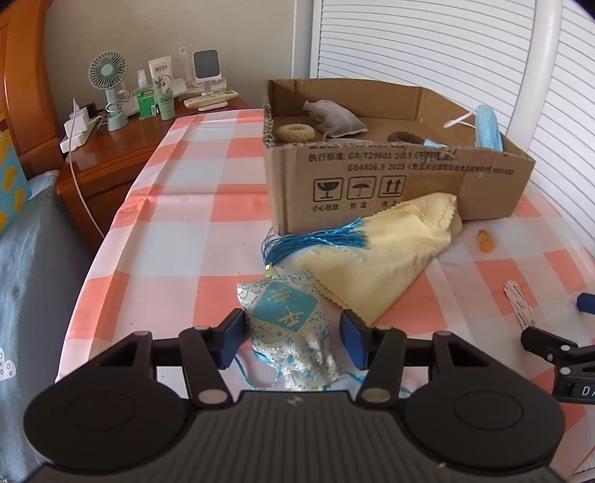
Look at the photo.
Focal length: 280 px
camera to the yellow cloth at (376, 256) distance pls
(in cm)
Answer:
19.6 centimetres.
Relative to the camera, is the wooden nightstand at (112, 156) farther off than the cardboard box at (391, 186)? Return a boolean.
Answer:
True
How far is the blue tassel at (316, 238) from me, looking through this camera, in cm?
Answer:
Looks like 20.7 centimetres.
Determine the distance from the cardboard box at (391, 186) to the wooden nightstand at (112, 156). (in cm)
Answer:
approx 51.6 centimetres
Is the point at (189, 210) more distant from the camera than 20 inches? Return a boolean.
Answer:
False
